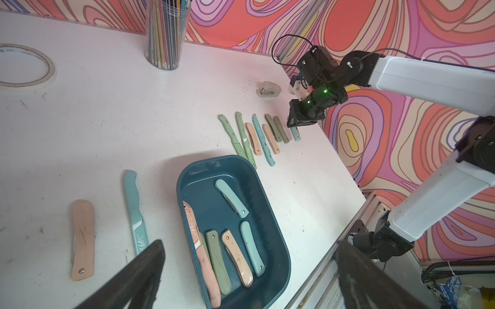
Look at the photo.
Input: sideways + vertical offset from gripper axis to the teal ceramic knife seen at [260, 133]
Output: In the tool frame, pointing the fingers straight at the teal ceramic knife seen at [260, 133] calls for a shift of 36 mm to the right and 98 mm down.
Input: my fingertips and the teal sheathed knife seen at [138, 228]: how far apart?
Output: The straight-line distance between the gripper tips and the teal sheathed knife seen at [138, 228] is 258 mm.
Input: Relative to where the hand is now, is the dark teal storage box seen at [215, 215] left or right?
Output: Measured against the claw, the dark teal storage box lies left.
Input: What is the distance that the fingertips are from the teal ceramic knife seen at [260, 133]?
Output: The teal ceramic knife seen at [260, 133] is located 431 mm from the end effector's fingertips.
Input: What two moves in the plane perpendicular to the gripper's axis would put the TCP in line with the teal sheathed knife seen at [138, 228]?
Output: To center the teal sheathed knife seen at [138, 228] on the tool axis, the gripper moves 174 mm to the left and 137 mm down.
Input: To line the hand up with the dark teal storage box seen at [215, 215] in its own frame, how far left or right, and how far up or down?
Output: The sideways and vertical offset from the gripper's axis to the dark teal storage box seen at [215, 215] is 64 mm to the left and 170 mm down.
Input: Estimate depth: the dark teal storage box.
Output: In camera coordinates, the dark teal storage box has a depth of 340 mm.
